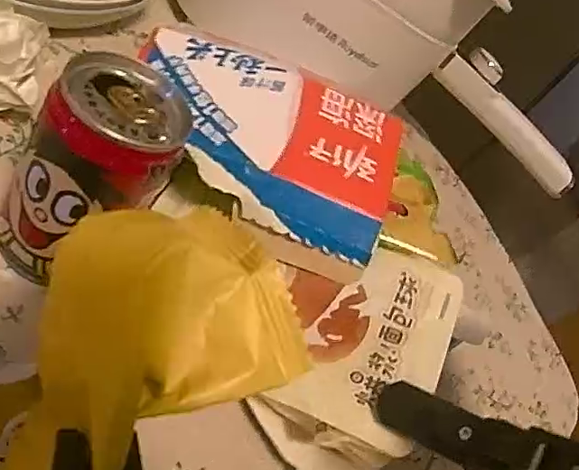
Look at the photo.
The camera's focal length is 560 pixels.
Find which of pixel 14,338 and pixel 546,263 lies farther from the camera. Return JSON. Answer: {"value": "pixel 546,263"}
Find which of pixel 430,401 and pixel 542,263 lies farther from the camera. Return JSON. Answer: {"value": "pixel 542,263"}
Find which of pixel 303,227 and pixel 96,300 lies farther from the camera. Return JSON. Answer: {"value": "pixel 303,227"}
